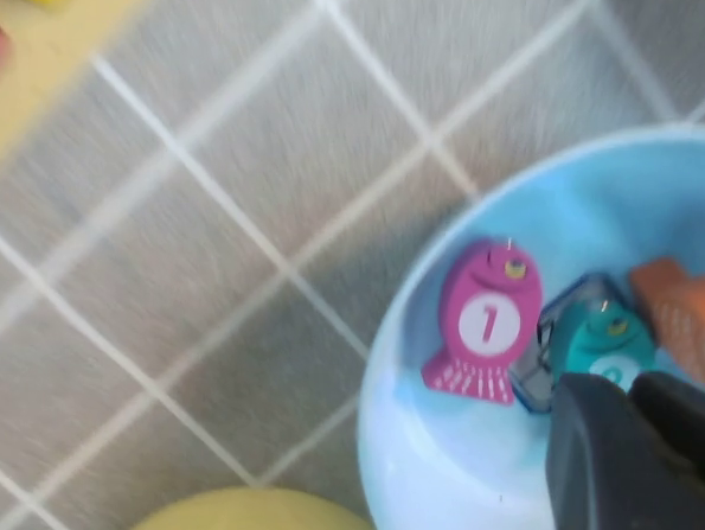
| the bowl @ (446, 471) distance from lens | 194 mm |
| depth of pixel (90, 506) | 197 mm |
| d(pixel (96, 209), pixel (26, 16)) | 45 mm |
